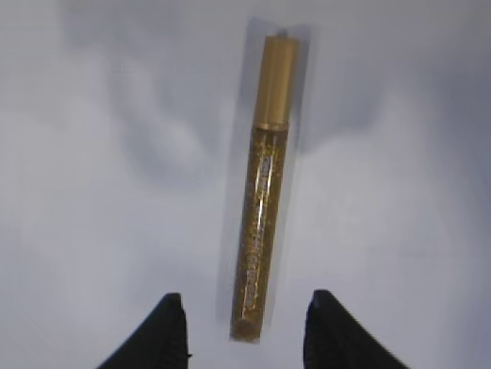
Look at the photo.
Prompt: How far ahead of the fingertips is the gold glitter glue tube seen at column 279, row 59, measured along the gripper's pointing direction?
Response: 2.8 in

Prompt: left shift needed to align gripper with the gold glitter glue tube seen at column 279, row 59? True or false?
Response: false

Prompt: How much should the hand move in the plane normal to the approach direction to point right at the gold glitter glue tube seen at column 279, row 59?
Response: right 0.6 in / up 2.1 in

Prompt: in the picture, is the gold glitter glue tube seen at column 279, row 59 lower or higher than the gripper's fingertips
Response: higher

